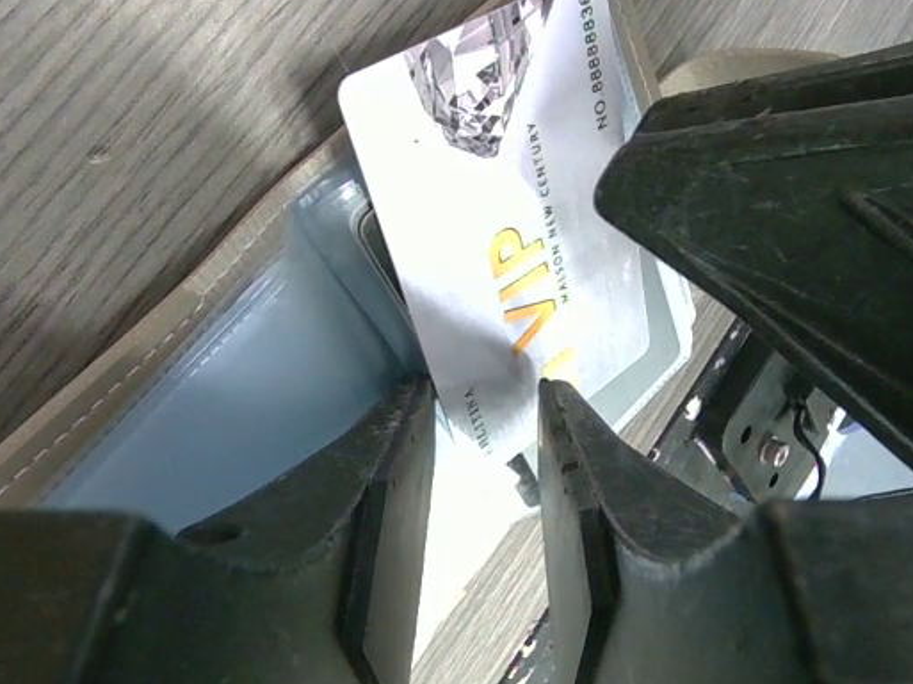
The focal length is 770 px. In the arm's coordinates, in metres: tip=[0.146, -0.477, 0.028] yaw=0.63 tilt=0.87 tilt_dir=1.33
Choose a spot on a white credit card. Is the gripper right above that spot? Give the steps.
White credit card: at (484, 125)
Going straight down, the gripper lands at: (480, 387)
Gap right in the image ≈ -0.004 m
Gap up in the image ≈ 0.051 m
Image right, in the arm's axes = (cos(yaw), sin(yaw)) = (cos(0.63), sin(0.63)) = (0.808, 0.589)
Image up, in the arm's axes = (-sin(yaw), cos(yaw)) = (-0.589, 0.808)
Move = gap right * image right + gap up * image up = -0.004 * (0.808, 0.589) + 0.051 * (-0.589, 0.808) = (-0.033, 0.039) m
Goal = tip + move = (0.146, -0.477) + (-0.033, 0.039) = (0.113, -0.438) m
Length of the move = sqrt((-0.033)^2 + 0.039^2) = 0.051 m
Lined up (within 0.02 m)? 0.051 >= 0.02, so no
